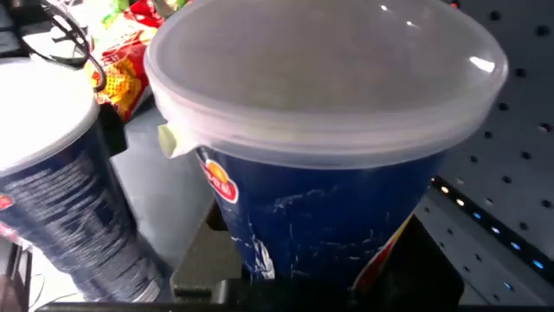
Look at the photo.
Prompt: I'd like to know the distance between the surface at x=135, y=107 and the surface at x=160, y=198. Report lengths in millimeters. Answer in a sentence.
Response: The surface at x=135, y=107 and the surface at x=160, y=198 are 196mm apart.

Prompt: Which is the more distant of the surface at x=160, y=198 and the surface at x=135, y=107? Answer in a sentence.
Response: As for the surface at x=160, y=198 and the surface at x=135, y=107, the farther away is the surface at x=135, y=107.

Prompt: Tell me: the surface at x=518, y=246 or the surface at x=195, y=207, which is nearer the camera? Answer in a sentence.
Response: Of the surface at x=518, y=246 and the surface at x=195, y=207, the shallower in depth is the surface at x=518, y=246.

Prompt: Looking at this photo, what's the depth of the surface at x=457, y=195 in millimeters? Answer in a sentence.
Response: The camera's distance to the surface at x=457, y=195 comes out to 230mm.

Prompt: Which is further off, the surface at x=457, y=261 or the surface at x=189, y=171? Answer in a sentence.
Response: Between the surface at x=457, y=261 and the surface at x=189, y=171, the one lying at greater depth is the surface at x=189, y=171.

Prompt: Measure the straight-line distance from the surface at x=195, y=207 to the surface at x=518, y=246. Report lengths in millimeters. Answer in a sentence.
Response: The vector from the surface at x=195, y=207 to the surface at x=518, y=246 has a length of 285mm.

